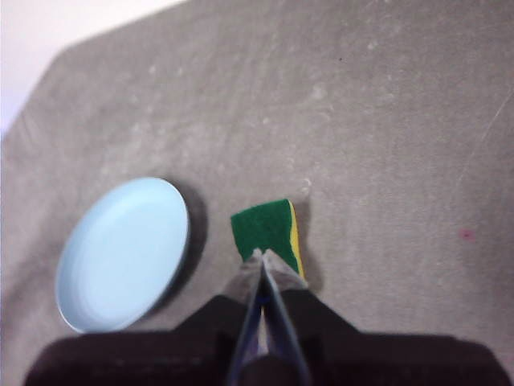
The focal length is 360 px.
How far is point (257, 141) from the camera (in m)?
0.467
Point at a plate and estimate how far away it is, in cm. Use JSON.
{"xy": [122, 252], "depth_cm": 47.2}
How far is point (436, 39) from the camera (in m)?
0.415
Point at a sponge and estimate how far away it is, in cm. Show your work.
Location: (267, 227)
Edges: (237, 249), (299, 238)
Span in pixels = √((299 - 237)² + (249 - 238)²) = 63 px
True span ≈ 6.6 cm
Distance = focal length × true span / span in pixels = 360 × 6.6 / 63 = 37.7 cm
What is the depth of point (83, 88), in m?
0.775
